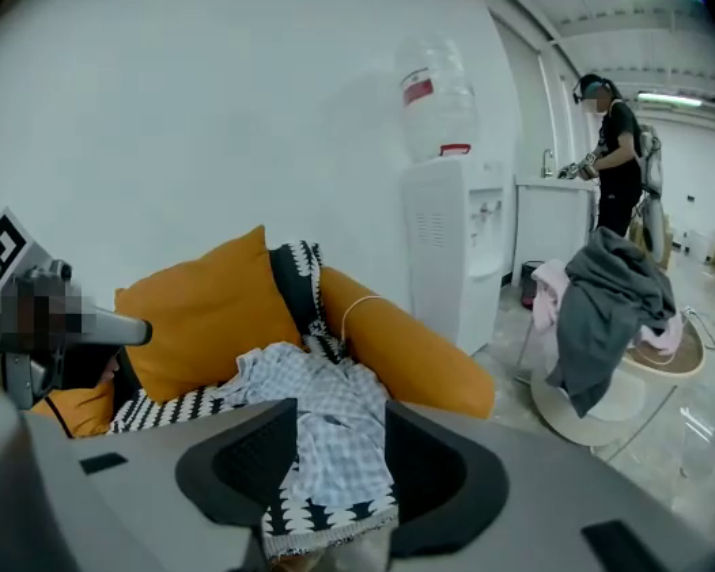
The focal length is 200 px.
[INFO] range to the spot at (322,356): 20 inches
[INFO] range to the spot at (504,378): 29 inches
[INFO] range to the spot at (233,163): 21 inches
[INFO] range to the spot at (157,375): 14 inches
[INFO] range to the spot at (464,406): 8 inches
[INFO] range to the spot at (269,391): 15 inches
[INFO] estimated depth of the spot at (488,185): 24 inches
